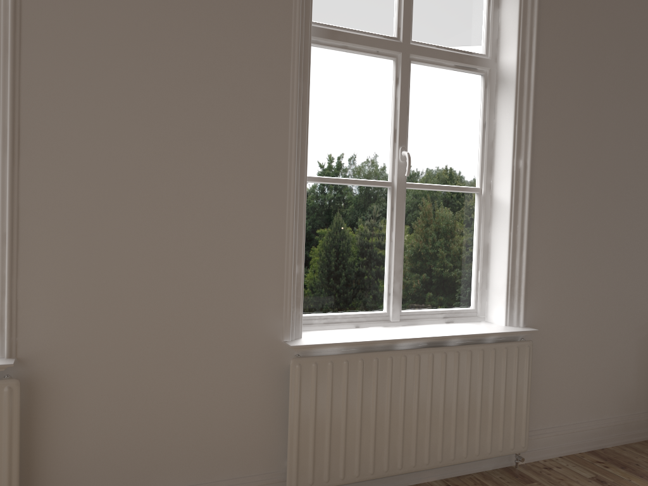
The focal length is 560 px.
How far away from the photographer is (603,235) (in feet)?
9.53

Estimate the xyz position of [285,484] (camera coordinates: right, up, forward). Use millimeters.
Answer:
(-152, -962, 2235)

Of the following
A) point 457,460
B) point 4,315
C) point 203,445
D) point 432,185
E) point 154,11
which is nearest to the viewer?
point 4,315

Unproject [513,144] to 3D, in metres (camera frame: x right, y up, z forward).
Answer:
(0.90, 0.47, 2.68)

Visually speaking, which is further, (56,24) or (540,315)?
(540,315)

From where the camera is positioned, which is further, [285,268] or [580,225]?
[580,225]

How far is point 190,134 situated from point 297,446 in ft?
4.08

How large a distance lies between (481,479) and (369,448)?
0.62 meters

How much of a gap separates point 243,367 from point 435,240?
3.74ft

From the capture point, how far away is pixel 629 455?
2.87 m

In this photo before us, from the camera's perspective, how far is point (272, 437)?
7.25 feet

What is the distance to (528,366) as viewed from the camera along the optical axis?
8.62 feet

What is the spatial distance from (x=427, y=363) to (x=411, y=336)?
139 millimetres

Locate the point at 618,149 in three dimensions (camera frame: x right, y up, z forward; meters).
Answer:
(1.53, 0.49, 2.92)

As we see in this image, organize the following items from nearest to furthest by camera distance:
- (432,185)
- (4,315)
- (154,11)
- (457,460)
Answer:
(4,315)
(154,11)
(457,460)
(432,185)

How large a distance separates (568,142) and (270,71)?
1560mm

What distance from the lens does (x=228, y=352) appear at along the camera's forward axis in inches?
83.5

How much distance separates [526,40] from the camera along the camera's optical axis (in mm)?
2665

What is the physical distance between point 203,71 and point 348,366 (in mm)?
1256

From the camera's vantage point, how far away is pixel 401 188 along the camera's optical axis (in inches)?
102

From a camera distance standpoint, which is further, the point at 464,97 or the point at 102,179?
the point at 464,97

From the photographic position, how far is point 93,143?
1.90 meters

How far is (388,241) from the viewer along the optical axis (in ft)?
8.56
